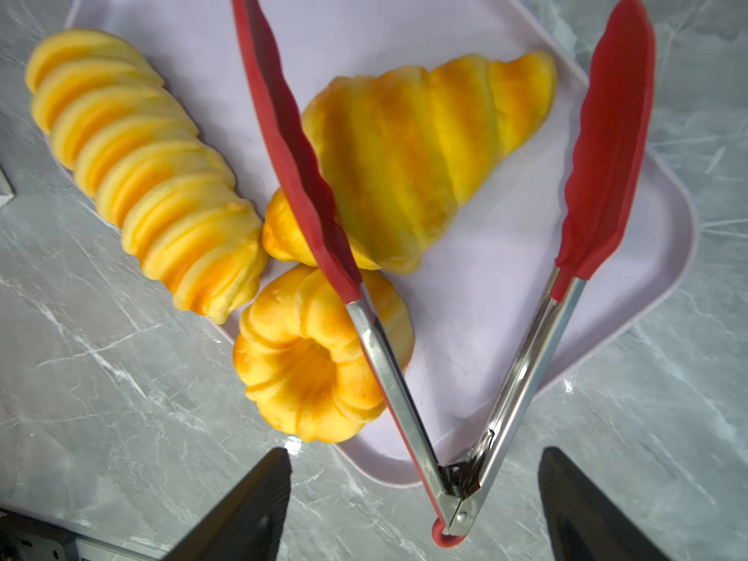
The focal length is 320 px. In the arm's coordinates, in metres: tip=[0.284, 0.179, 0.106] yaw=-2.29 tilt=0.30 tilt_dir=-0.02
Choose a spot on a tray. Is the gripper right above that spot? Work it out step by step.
Tray: at (471, 294)
Going straight down, the gripper lands at: (448, 337)
Offset right in the image ≈ 0.011 m
Offset up in the image ≈ 0.024 m
Image right, in the arm's axes = (cos(yaw), sin(yaw)) = (cos(-2.29), sin(-2.29)) = (-0.659, -0.752)
Image up, in the arm's axes = (-sin(yaw), cos(yaw)) = (0.752, -0.659)
Move = offset right × image right + offset up × image up = 0.011 × (-0.659, -0.752) + 0.024 × (0.752, -0.659) = (0.011, -0.024) m
Target = tip + move = (0.284, 0.179) + (0.011, -0.024) = (0.295, 0.155) m
Length of the move = √(0.011² + (-0.024)²) = 0.026 m
Lined up (within 0.02 m)? 0.026 ≥ 0.02, so no
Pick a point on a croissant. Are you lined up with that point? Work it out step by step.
Croissant: at (116, 124)
Going straight down, the gripper lands at: (448, 337)
Offset right in the image ≈ -0.152 m
Offset up in the image ≈ 0.101 m
Image right, in the arm's axes = (cos(yaw), sin(yaw)) = (cos(-2.29), sin(-2.29)) = (-0.659, -0.752)
Image up, in the arm's axes = (-sin(yaw), cos(yaw)) = (0.752, -0.659)
Move = offset right × image right + offset up × image up = -0.152 × (-0.659, -0.752) + 0.101 × (0.752, -0.659) = (0.176, 0.048) m
Target = tip + move = (0.284, 0.179) + (0.176, 0.048) = (0.460, 0.227) m
Length of the move = √(0.176² + 0.048²) = 0.182 m
Lined up (within 0.02 m)? 0.182 ≥ 0.02, so no
